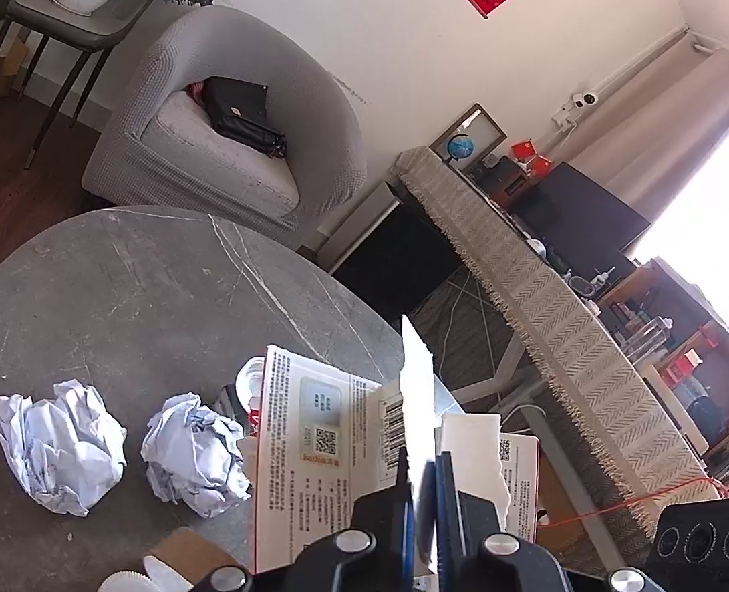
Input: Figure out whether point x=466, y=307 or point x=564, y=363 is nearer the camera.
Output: Point x=564, y=363.
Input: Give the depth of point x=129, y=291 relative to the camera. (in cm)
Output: 23.7 cm.
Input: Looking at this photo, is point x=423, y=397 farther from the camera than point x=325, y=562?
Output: Yes.
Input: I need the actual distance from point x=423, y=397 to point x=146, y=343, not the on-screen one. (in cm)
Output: 18.1 cm.
